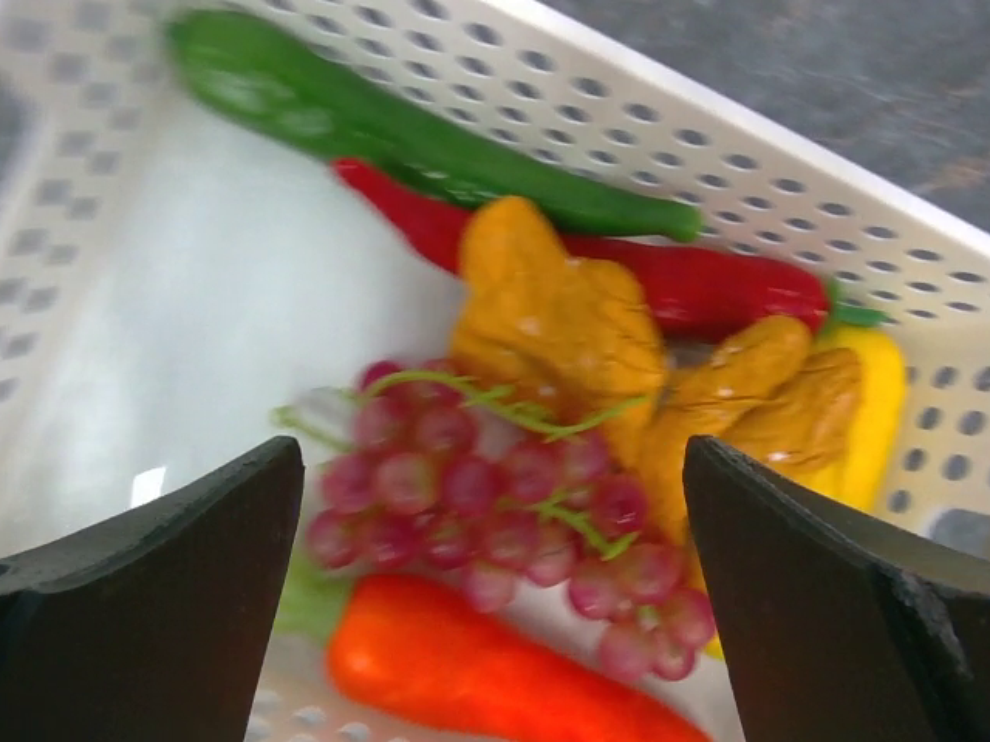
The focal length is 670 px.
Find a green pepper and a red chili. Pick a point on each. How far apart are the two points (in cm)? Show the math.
Green pepper: pixel (259, 78), depth ≈ 19.4 cm
Red chili: pixel (713, 292), depth ≈ 20.8 cm
Gap in the image plane ≈ 15.0 cm
Depth gap = 20.8 - 19.4 = 1.4 cm
Distance = sqrt(gap in the image plane^2 + depth gap^2) = sqrt(15.0^2 + 1.4^2) = 15.1 cm
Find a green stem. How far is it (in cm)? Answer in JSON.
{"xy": [528, 416], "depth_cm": 19.8}
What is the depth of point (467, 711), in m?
0.19
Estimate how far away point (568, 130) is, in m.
0.19
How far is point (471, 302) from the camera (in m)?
0.20
